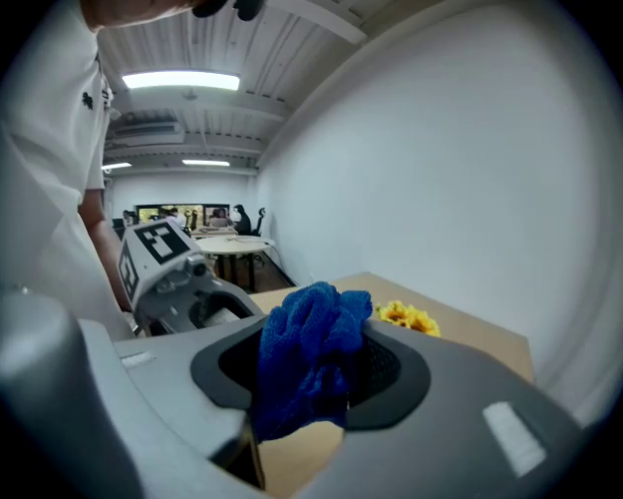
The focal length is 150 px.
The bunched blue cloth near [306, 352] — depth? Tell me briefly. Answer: From the lens, the bunched blue cloth near [306, 352] is about 7.3 centimetres away.
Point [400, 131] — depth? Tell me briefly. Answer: From the lens, point [400, 131] is about 64.9 centimetres away.
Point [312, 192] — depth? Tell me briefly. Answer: From the lens, point [312, 192] is about 151.1 centimetres away.
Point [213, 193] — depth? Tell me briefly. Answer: From the lens, point [213, 193] is about 386.1 centimetres away.
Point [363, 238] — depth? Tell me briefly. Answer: From the lens, point [363, 238] is about 100.0 centimetres away.
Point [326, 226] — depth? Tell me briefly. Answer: From the lens, point [326, 226] is about 135.7 centimetres away.
